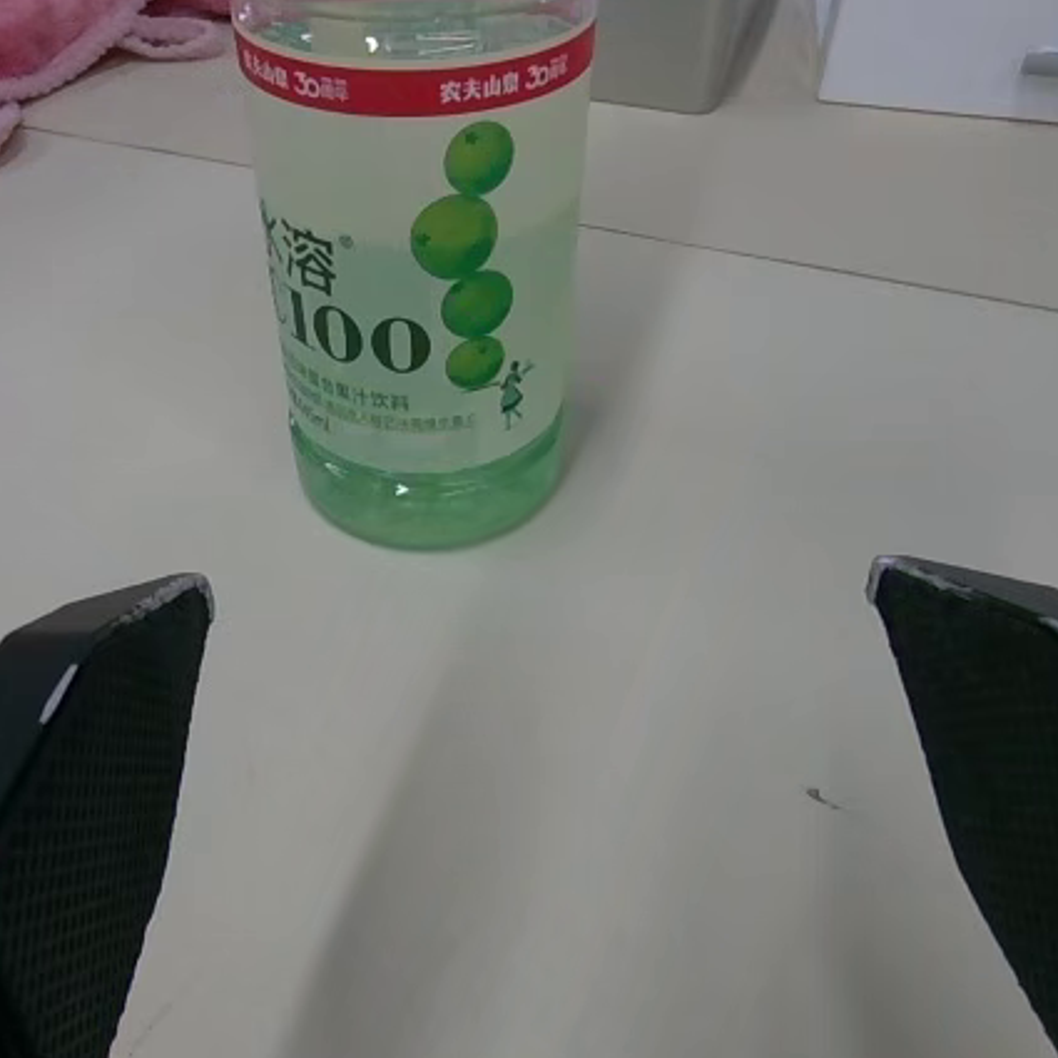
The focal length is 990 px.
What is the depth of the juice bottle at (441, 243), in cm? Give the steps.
Actual size ≈ 5.7 cm
Edge pixels: (265, 243), (576, 243)
Size in the image = 576 − 265 = 311 px
Distance from the camera = focal length × actual size ÷ size in the image = 990 × 5.7 ÷ 311 = 18.1 cm
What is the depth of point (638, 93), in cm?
38.2
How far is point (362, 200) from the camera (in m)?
0.161
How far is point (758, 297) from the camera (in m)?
0.286
